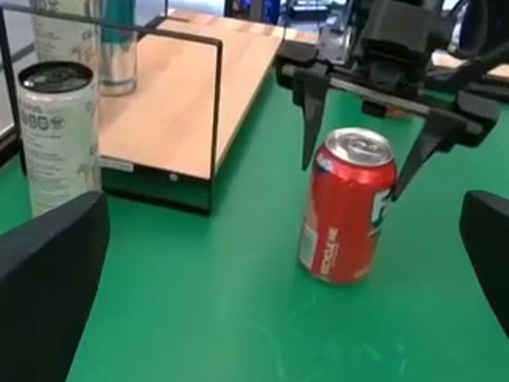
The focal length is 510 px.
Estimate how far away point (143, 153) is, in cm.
49.1
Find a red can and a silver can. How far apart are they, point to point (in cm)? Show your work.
Red can: pixel (354, 170), depth ≈ 37.7 cm
Silver can: pixel (56, 89), depth ≈ 35.9 cm
Offset in the image plane ≈ 22.4 cm
Depth offset = 37.7 − 35.9 = 1.8 cm
Distance = √(offset in the image plane² + depth offset²) = √(22.4² + 1.8²) = 22.5 cm
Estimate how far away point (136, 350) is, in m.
0.356
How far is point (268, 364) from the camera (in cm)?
35.6
